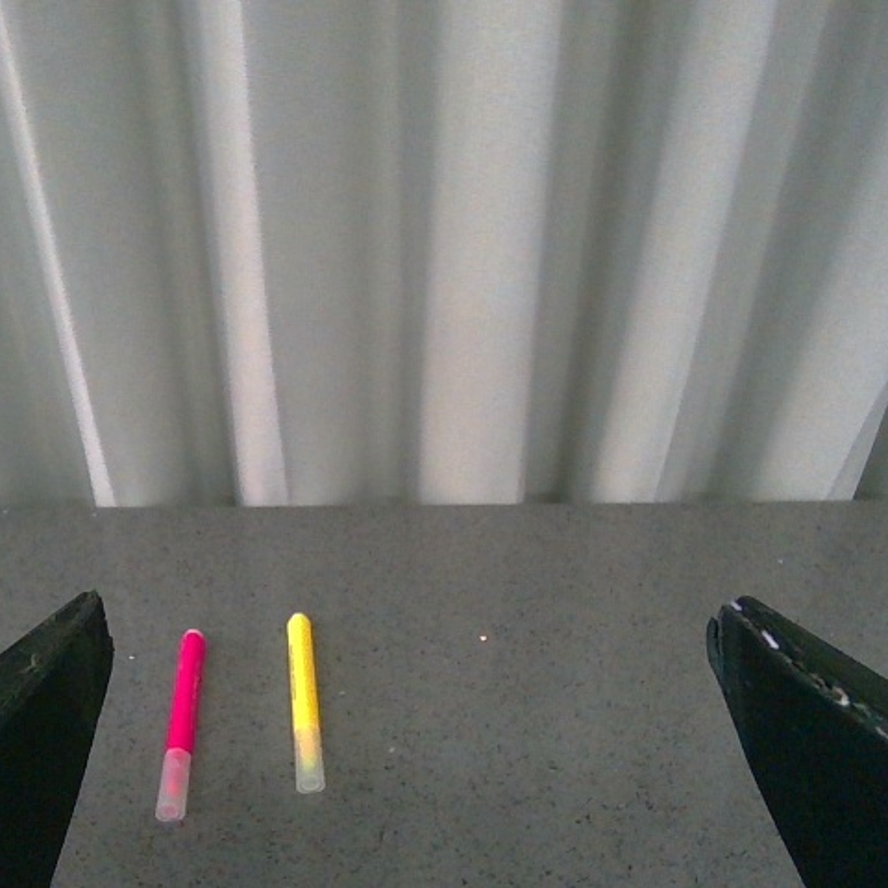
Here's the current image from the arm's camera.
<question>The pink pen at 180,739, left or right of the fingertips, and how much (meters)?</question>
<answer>Left: 0.100 meters.</answer>
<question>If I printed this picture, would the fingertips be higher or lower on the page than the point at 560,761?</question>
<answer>Higher.</answer>
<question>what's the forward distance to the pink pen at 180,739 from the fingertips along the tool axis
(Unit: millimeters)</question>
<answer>207 millimeters.</answer>
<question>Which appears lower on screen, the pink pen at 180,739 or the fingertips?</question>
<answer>The pink pen at 180,739.</answer>
